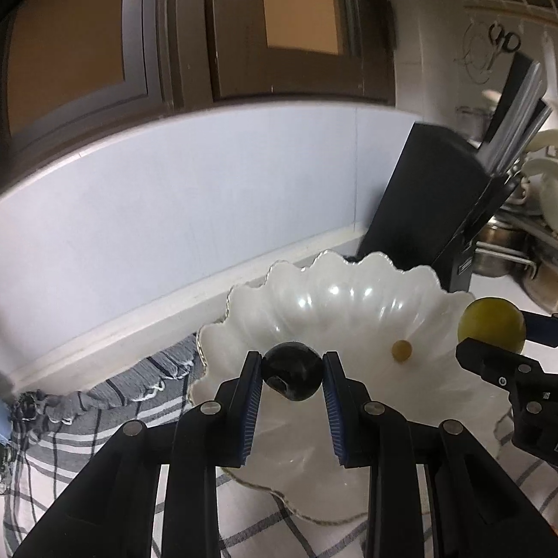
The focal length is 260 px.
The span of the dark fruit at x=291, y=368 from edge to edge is three centimetres.
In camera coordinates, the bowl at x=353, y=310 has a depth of thirty-one centimetres.
